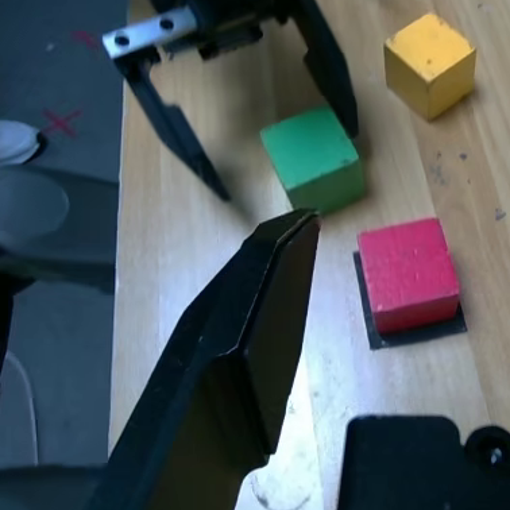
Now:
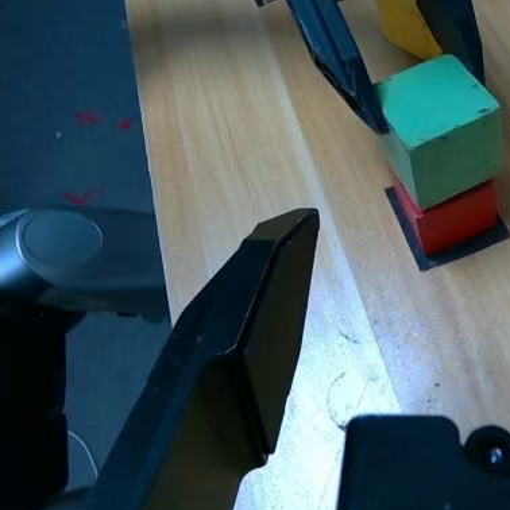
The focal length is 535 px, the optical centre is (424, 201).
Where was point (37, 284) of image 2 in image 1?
out of view
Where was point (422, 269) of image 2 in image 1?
[373, 347]
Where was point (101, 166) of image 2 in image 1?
[87, 91]
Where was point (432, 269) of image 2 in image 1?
[382, 349]
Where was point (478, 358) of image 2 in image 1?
hidden
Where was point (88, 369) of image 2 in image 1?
[41, 297]
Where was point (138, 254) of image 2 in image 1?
[101, 230]
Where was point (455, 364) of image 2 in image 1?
hidden
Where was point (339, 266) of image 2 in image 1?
hidden
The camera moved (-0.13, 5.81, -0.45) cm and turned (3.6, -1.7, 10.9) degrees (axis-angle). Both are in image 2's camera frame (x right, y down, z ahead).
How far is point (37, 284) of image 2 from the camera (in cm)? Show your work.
In image 1: out of view, so can't triangulate
Depth by eye ≈ 42.1 cm
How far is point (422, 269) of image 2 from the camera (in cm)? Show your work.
In image 1: (373, 347)
Lens distortion: small
With the camera's turn undone = (373, 347) rotated by (-3.6, 1.7, -10.9) degrees = (420, 389)
Parallax in y = 389 − 269 = 120 px
Pixels from centre = 389 − 201 = 188 px
Depth = (focal length × move down − pixels from centre × move ahead) / parallax = (535 × 5.81 − 188 × (-0.45)) / 120 = (3108.35 − (-84.6)) / 120 = 3192.95 / 120 = 26.6 cm
